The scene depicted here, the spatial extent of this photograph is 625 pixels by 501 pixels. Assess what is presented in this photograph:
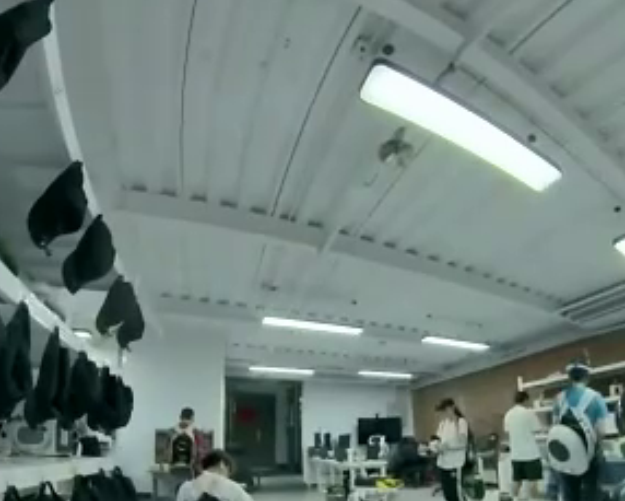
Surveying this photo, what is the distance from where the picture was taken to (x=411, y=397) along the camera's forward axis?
5.152m

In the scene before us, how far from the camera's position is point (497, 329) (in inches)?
173.49

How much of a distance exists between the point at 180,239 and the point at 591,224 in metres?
3.835

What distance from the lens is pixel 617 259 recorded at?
2655mm

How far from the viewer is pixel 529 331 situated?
13.506ft

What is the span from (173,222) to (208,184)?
1.317 feet

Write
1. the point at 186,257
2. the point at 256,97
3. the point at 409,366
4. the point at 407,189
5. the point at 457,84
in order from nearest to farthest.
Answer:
the point at 457,84
the point at 256,97
the point at 407,189
the point at 186,257
the point at 409,366

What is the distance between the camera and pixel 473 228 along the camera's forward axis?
2845mm

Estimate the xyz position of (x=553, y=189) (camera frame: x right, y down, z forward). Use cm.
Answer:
(178.0, -61.7, 220.5)

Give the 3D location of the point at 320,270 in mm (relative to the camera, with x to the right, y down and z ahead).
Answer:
(79, 208, 3741)

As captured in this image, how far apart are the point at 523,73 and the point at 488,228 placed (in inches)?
62.91

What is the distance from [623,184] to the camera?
163.3 centimetres

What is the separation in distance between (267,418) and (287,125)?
464.4 cm

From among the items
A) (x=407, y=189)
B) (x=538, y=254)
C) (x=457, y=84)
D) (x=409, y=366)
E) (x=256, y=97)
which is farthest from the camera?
(x=409, y=366)

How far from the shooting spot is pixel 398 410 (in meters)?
4.949

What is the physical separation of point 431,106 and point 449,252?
79.03 inches

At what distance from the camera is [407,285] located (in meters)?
3.842

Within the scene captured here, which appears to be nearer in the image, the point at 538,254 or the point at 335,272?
the point at 538,254

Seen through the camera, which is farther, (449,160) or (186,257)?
(186,257)

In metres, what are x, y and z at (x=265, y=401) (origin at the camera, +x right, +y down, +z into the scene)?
(-0.908, 2.412, 5.379)

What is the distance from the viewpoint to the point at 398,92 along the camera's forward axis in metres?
1.522

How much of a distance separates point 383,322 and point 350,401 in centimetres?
141.5
